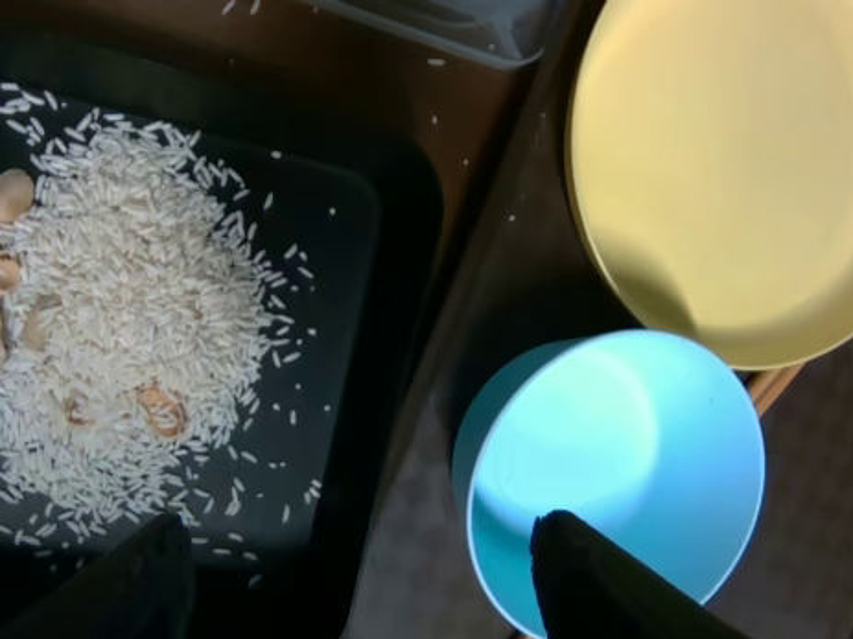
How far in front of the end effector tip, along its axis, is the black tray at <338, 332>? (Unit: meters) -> 0.135
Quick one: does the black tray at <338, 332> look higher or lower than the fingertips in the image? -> higher
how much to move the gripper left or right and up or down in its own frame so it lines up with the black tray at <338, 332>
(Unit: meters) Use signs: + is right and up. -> [-0.007, -0.029]
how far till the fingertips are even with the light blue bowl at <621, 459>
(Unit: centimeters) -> 13.9
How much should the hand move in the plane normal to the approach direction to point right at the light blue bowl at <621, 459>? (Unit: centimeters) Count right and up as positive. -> [+11.6, -9.3]
